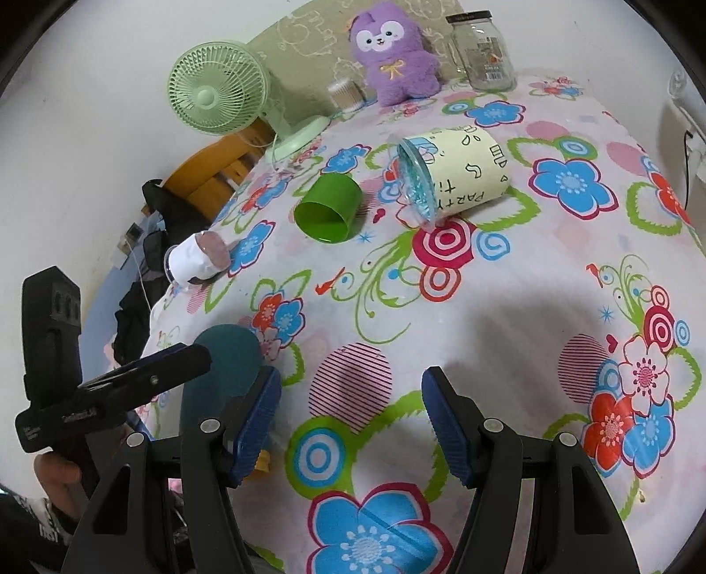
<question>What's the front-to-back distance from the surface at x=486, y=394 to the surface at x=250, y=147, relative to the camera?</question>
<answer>~515 millimeters</answer>
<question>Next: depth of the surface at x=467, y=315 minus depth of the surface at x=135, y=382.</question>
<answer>~50 millimeters</answer>
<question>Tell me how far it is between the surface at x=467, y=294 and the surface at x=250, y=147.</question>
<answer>~735 millimeters</answer>
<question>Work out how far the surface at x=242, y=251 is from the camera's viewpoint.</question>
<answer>~345 millimeters</answer>
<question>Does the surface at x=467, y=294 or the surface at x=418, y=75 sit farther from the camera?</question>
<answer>The surface at x=418, y=75</answer>
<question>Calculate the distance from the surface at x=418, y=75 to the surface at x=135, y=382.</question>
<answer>~530 millimeters</answer>
